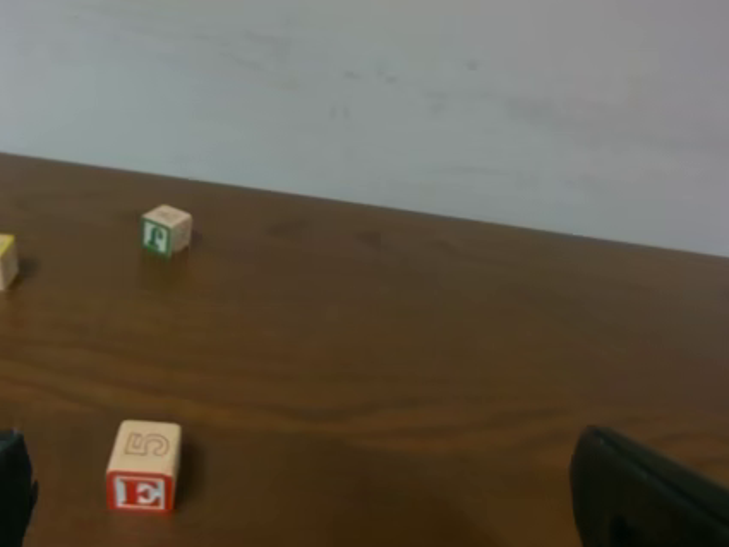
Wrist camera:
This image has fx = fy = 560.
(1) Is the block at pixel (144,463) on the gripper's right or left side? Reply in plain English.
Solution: To center on the block at pixel (144,463), the arm must translate left.
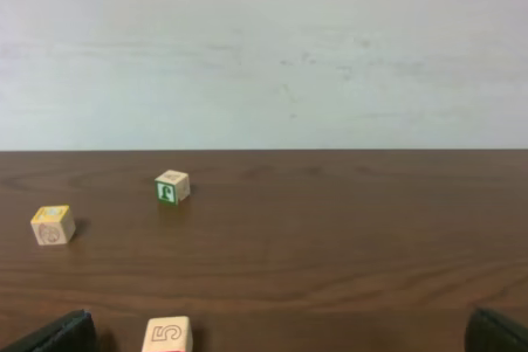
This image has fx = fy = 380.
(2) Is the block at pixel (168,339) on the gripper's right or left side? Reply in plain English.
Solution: To center on the block at pixel (168,339), the arm must translate left.
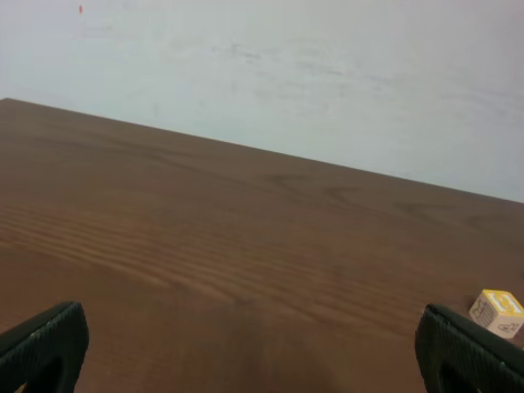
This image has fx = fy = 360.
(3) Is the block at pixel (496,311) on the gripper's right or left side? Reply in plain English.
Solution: To center on the block at pixel (496,311), the arm must translate right.
